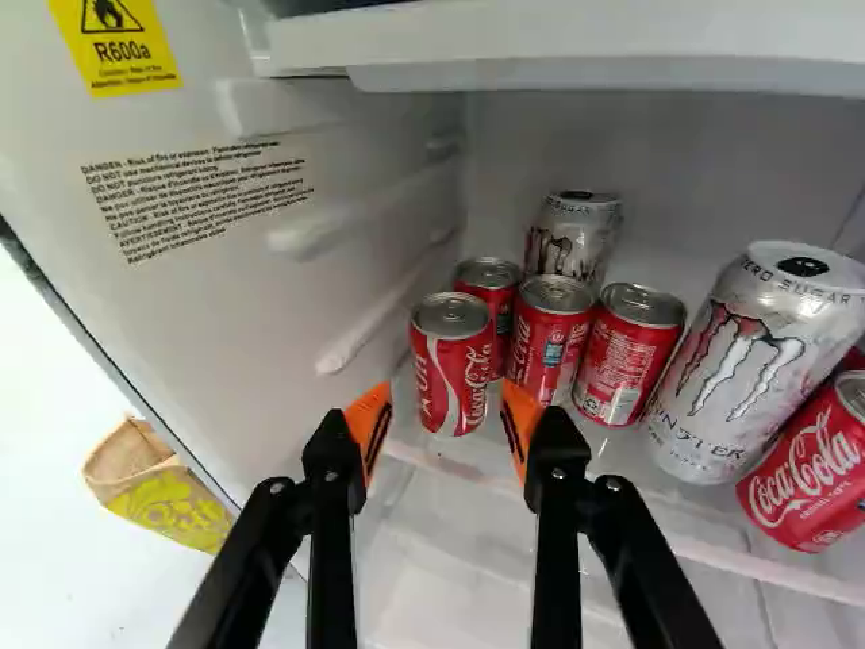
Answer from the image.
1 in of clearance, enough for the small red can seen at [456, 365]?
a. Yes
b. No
b
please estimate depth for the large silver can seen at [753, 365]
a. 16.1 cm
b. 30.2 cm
a
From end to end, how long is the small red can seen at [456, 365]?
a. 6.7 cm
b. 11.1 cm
b
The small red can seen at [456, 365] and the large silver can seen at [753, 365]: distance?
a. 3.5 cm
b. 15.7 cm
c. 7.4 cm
b
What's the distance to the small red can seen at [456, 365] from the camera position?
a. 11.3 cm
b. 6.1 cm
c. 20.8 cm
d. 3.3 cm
c
